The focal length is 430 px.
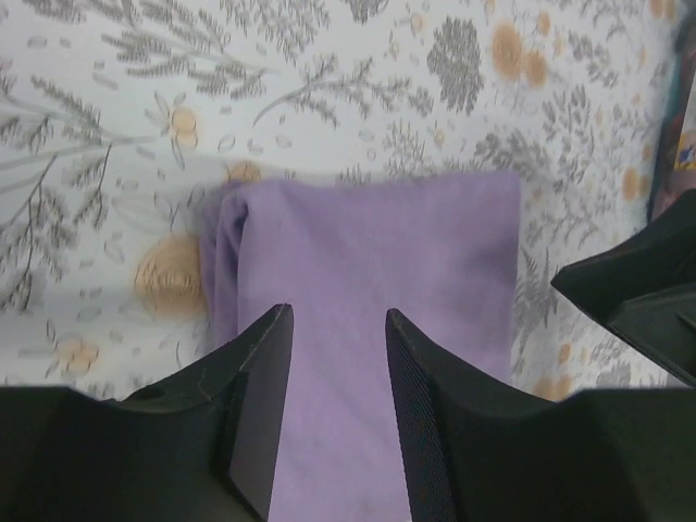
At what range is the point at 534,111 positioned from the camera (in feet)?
1.144

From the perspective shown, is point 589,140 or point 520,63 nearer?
point 520,63

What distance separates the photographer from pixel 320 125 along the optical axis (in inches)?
9.13

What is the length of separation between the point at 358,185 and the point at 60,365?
168mm

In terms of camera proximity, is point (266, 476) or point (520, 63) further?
point (520, 63)

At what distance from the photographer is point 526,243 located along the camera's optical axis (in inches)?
14.37

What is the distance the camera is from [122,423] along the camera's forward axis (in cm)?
4.3

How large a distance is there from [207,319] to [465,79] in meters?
0.235

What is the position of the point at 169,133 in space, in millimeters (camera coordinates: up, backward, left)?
(58, -187, 75)

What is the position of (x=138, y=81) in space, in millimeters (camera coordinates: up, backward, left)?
(77, -177, 84)

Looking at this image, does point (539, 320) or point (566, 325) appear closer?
point (539, 320)

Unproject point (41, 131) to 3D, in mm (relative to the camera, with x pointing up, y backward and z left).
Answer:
(51, -160, 113)

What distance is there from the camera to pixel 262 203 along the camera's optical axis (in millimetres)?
183

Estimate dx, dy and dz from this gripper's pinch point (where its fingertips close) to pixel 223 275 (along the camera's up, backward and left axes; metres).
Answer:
(0.013, -0.035, 0.049)

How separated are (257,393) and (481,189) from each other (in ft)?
0.799

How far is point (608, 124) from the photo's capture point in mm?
429

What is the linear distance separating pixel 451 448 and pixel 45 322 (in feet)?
0.560

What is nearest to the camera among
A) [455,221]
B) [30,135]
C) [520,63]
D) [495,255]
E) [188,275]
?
[30,135]

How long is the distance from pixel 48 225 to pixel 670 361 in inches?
11.48

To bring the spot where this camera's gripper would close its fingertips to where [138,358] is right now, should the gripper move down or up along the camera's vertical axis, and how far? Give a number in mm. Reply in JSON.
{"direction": "down", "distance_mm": 24}

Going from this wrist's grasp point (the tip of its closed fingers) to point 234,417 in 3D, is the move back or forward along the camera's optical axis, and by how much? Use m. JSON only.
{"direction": "back", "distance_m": 0.075}

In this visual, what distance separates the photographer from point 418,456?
0.285 ft

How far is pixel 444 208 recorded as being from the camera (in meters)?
0.267

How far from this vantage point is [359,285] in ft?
0.760

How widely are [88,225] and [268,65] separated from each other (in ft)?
0.370

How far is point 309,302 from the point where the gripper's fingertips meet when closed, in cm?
6.5

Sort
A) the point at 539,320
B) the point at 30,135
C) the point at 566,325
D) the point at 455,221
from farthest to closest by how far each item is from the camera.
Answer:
1. the point at 566,325
2. the point at 539,320
3. the point at 455,221
4. the point at 30,135
